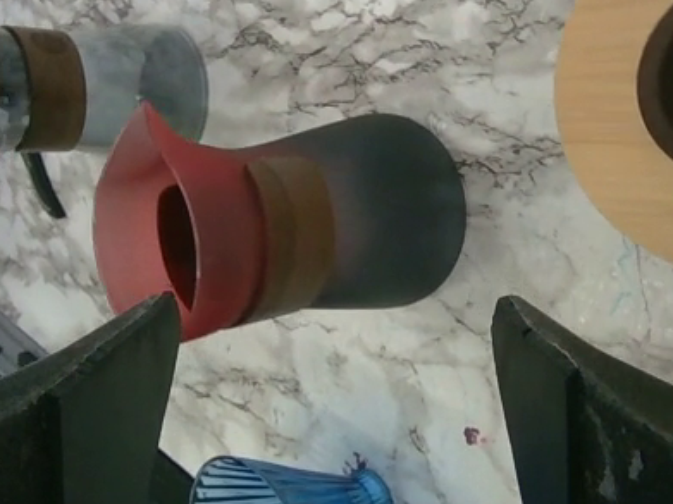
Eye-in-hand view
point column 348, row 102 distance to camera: 33.4 centimetres.
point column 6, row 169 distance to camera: 68.3 centimetres.
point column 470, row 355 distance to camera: 30.2 centimetres.
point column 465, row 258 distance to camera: 29.7 centimetres.
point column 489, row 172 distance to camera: 28.2 centimetres.
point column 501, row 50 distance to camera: 27.0 centimetres.
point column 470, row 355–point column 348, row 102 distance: 13.6 centimetres.
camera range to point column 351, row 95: 33.2 centimetres.
